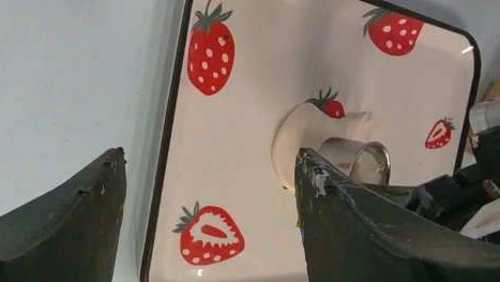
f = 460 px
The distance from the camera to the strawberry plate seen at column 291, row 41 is three hundred sixty-two millimetres.
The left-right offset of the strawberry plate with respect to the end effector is sixty-three millimetres right.
